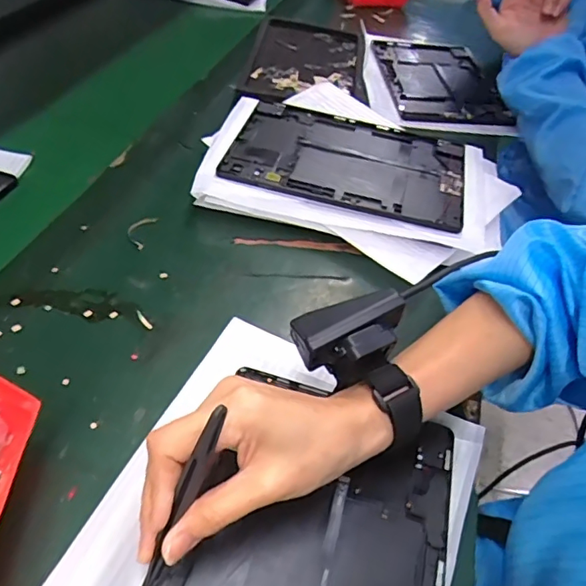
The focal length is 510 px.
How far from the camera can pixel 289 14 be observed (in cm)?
79.2

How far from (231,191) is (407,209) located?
165mm

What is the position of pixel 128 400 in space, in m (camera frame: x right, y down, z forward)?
(-0.111, 0.073, 0.345)

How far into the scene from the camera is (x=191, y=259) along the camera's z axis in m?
0.442

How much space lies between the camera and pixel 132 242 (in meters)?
0.446

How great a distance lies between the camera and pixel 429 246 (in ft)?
1.462

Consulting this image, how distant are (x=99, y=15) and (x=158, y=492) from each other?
824mm

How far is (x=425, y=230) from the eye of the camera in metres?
0.457

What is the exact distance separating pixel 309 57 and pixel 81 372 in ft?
1.814

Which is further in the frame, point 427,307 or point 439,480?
point 427,307

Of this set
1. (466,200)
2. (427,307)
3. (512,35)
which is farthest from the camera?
(512,35)

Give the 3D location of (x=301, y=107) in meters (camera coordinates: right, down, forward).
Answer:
(0.009, -0.211, 0.581)

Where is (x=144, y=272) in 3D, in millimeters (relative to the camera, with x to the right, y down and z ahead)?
(-124, -17, 426)

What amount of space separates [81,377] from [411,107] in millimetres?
533

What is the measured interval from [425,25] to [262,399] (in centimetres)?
85.9

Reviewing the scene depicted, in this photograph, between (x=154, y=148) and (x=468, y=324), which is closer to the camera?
(x=468, y=324)

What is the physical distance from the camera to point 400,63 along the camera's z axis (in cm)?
77.3

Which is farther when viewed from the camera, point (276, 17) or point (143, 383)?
point (276, 17)

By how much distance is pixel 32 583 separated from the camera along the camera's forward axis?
0.885 ft

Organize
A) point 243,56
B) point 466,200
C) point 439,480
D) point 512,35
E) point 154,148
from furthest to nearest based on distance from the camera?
point 243,56, point 512,35, point 154,148, point 466,200, point 439,480

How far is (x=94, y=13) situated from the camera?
2.674 feet

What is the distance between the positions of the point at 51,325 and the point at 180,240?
13.1cm

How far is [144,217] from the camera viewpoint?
47.6cm
